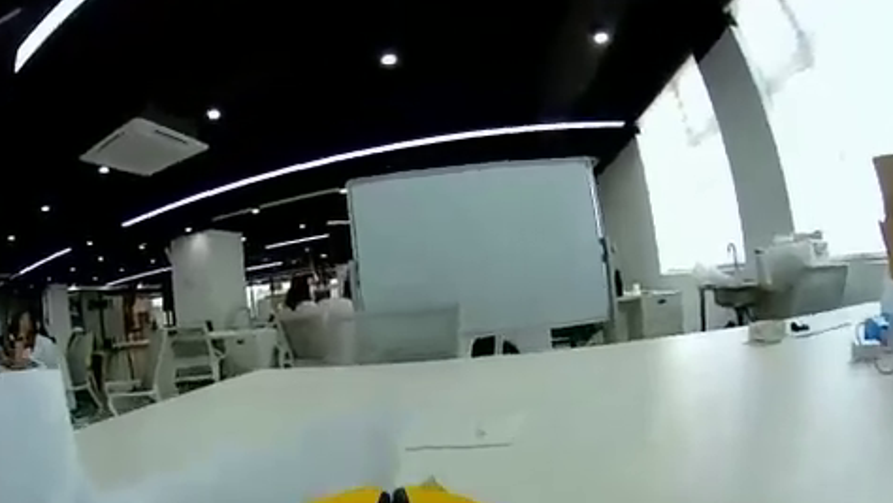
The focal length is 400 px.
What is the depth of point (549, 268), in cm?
130.0
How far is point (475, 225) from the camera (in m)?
1.324
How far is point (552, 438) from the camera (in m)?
0.420
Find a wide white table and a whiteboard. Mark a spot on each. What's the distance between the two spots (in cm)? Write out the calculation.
Wide white table: pixel (692, 494), depth: about 22.8 cm
Whiteboard: pixel (475, 247), depth: about 132.6 cm
Difference in the image plane: about 36.8 cm
Depth difference = 132.6 - 22.8 = 109.8 cm
Distance = sqrt(difference in the image plane^2 + depth difference^2) = sqrt(36.8^2 + 109.8^2) = 115.8 cm
